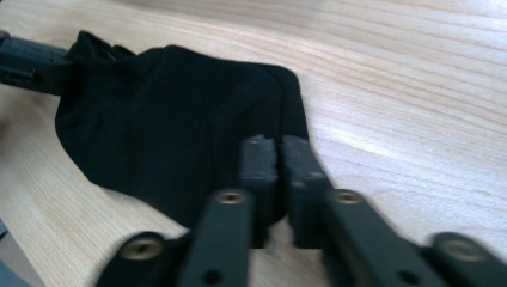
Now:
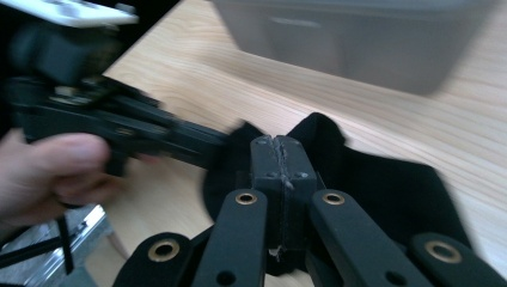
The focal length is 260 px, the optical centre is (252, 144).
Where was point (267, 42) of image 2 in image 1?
out of view
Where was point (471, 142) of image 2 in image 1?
[369, 32]
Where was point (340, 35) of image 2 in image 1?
out of view
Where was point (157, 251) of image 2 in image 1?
on the gripper
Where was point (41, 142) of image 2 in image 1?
out of view
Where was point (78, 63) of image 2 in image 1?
out of view
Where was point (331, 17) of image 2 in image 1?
out of view
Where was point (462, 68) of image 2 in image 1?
out of view
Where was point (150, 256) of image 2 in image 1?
on the gripper
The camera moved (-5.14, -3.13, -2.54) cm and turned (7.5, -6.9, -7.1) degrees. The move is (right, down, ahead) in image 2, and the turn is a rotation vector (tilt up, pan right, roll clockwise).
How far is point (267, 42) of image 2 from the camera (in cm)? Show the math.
In image 1: out of view, so can't triangulate
Depth by eye ~ 25.0 cm
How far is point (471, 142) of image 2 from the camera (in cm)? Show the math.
In image 1: (369, 32)
Lens distortion: small
Corrected for the turn = (369, 32) rotated by (-7.5, 6.9, 7.1) degrees = (414, 82)
Disparity in y = 82 - 142 = -60 px
Pixels from centre = 82 - 144 = -62 px
Depth = (focal length * move down - pixels from centre * move ahead) / disparity = (260 * (-3.13) - (-62) * (-2.54)) / (-60) = (-813.8 - 157.48) / (-60) = -971.28 / (-60) = 16.2 cm
